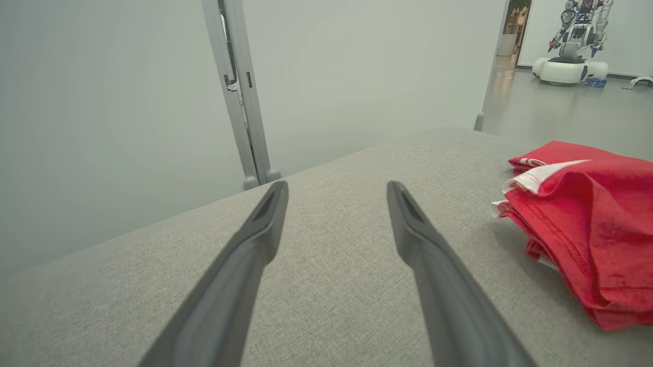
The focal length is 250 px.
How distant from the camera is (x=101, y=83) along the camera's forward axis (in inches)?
17.29

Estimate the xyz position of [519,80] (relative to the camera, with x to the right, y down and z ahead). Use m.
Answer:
(2.335, -1.147, 2.947)

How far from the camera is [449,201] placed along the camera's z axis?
1.034 ft

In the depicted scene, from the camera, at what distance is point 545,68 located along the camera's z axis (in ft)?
8.283

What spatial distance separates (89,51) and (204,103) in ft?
0.673

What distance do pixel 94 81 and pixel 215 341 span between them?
586mm

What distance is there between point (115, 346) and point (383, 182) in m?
0.330

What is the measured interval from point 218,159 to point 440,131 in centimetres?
53.5

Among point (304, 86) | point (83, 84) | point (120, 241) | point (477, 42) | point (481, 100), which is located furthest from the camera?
point (481, 100)

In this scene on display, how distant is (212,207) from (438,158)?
37.2 centimetres

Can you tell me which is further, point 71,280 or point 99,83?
point 99,83

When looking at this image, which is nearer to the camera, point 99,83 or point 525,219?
point 525,219

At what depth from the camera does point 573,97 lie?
2.196m

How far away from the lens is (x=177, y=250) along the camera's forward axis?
0.269 meters

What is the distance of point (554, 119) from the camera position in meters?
1.771

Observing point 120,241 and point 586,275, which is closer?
point 586,275

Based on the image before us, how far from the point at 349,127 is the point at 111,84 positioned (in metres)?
0.579

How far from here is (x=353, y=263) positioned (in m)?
0.236

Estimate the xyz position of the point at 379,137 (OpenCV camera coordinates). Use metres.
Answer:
(0.185, -0.132, 0.865)

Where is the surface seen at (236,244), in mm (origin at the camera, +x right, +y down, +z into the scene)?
(-27, 21, 74)

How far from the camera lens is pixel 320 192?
0.354 metres

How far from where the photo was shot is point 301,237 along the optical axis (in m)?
0.272

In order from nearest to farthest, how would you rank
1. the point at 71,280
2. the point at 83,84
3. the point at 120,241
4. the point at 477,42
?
the point at 71,280, the point at 120,241, the point at 83,84, the point at 477,42
